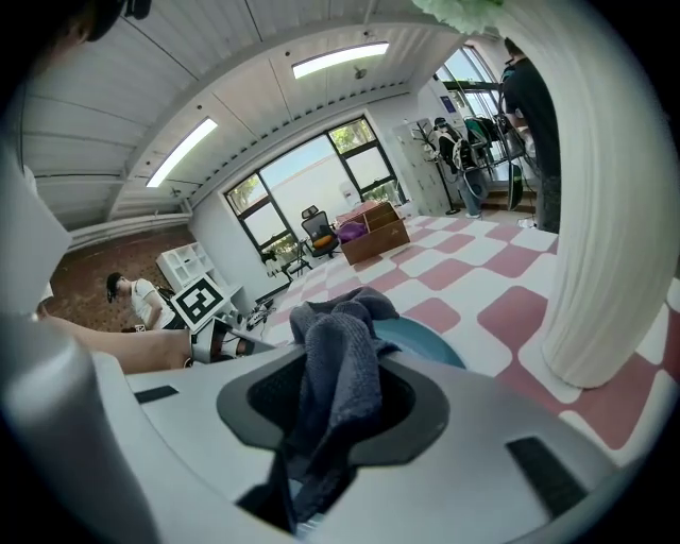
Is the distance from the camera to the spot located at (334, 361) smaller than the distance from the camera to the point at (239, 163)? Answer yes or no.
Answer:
Yes.
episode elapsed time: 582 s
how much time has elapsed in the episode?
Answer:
582 s
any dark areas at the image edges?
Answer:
yes, black corners from the fisheye lens
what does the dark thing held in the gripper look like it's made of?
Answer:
soft textured fabric
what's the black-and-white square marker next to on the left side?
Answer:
a person in a white top and dark cap
